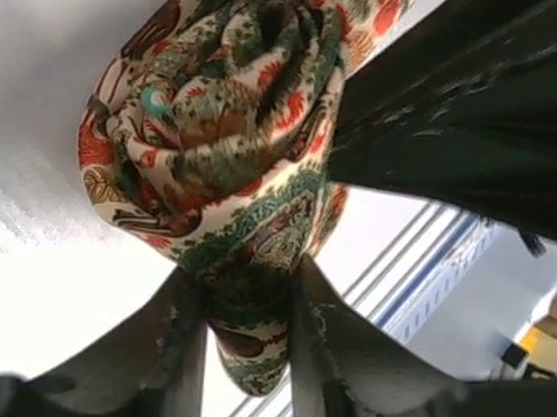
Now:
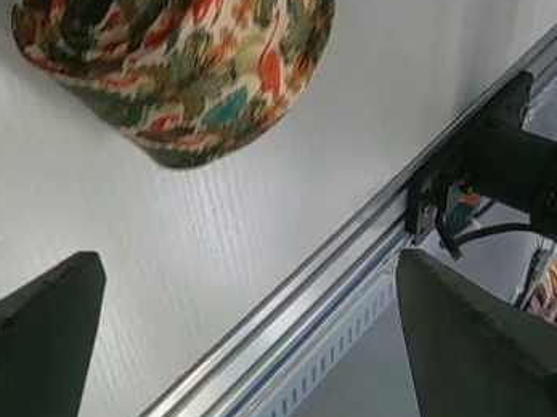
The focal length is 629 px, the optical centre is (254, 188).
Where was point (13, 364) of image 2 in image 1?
on the gripper
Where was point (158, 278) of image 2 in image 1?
hidden
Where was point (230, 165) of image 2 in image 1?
hidden
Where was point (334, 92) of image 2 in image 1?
hidden
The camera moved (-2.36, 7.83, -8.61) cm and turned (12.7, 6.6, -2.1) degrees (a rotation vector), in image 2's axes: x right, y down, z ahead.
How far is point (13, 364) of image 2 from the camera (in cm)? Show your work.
In image 1: it moves with the camera, so can't triangulate
Estimated depth ~ 9.7 cm
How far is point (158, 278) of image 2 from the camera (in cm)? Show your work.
In image 1: hidden, so can't triangulate
Estimated depth ~ 28.9 cm
